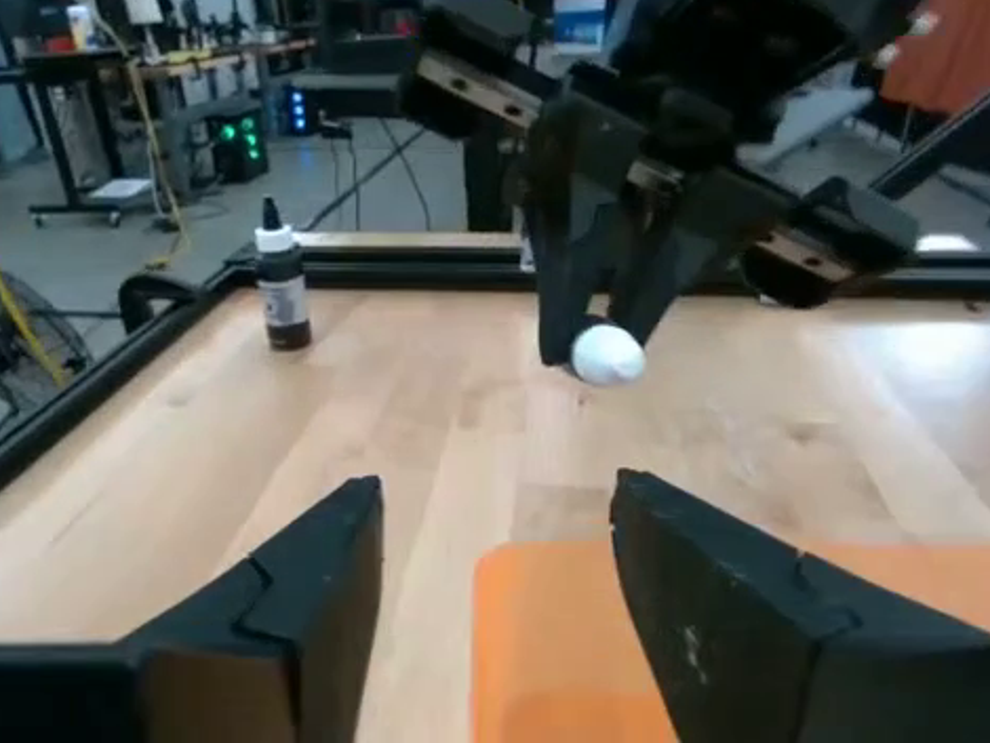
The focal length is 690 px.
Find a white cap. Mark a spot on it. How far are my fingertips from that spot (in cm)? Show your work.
Where the fingertips would meet: pixel (492, 490), depth ~ 11.0 cm
White cap: pixel (607, 352), depth ~ 18.3 cm
Ahead = object depth - fingertip depth = 18.3 - 11.0 = 7.3 cm
Right of the fingertips ~ 3.8 cm
Down from the fingertips ~ -2.4 cm
Total distance = sqrt(ahead**2 + right**2 + down**2) = sqrt(7.3**2 + 3.8**2 + (-2.4)**2) = 8.6 cm
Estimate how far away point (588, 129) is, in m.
0.21
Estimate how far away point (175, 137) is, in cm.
445.8
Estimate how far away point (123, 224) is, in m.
4.02
